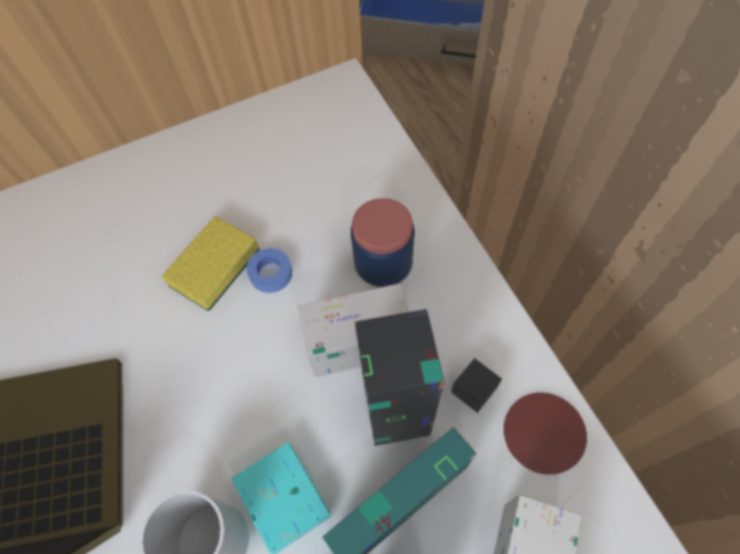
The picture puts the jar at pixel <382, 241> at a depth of 683 millimetres.
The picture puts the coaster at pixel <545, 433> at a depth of 666 millimetres.
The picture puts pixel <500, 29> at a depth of 1013 millimetres.
